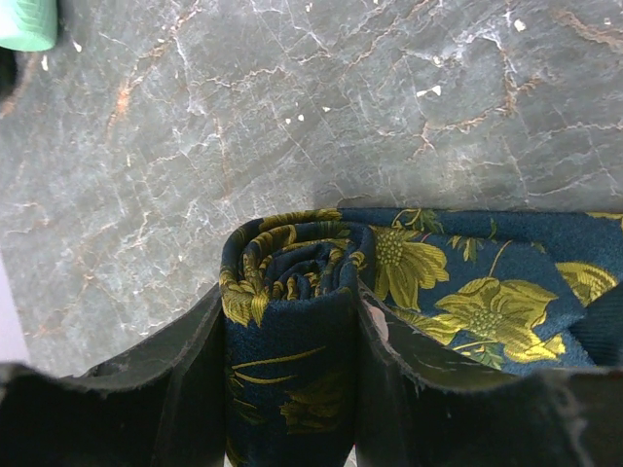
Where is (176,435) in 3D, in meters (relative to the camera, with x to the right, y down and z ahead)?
(-0.021, 0.031, 0.063)

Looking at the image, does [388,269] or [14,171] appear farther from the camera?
[14,171]

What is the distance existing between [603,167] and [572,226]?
0.066 feet

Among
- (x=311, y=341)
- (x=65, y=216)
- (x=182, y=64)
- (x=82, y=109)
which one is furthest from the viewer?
(x=65, y=216)

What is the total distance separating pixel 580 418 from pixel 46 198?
1.286 feet

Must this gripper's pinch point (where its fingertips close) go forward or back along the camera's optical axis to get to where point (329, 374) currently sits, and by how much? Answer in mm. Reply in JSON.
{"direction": "back", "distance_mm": 44}

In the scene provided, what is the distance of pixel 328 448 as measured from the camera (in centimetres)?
10.6

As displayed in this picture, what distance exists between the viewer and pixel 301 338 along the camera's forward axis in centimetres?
10.2

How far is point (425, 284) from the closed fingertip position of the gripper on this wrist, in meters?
0.050

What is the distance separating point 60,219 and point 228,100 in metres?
0.209

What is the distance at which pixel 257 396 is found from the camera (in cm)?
10.2

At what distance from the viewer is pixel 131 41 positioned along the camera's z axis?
24.1 cm

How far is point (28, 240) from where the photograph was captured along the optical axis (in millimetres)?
374

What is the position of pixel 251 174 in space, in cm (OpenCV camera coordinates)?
(-3.1, -3.0, 21.2)

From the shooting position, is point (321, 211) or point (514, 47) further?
point (321, 211)

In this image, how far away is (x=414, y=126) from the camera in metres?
0.163

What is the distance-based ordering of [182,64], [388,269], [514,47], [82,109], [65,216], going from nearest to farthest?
1. [514,47]
2. [388,269]
3. [182,64]
4. [82,109]
5. [65,216]

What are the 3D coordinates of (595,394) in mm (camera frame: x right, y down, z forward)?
(22, 12, 33)

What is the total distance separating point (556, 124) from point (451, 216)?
0.147 ft

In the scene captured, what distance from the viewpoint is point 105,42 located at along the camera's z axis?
255mm

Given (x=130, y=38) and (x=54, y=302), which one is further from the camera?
(x=54, y=302)

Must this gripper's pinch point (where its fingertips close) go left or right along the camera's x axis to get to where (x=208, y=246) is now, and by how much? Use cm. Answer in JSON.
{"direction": "left", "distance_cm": 5.2}

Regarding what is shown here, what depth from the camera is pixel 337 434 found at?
10.7 centimetres

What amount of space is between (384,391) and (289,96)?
0.149m

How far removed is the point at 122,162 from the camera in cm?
27.0

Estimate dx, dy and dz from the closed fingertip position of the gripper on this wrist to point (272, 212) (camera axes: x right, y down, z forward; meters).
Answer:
(-0.012, -0.029, 0.061)

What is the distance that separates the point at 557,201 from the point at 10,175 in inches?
16.58
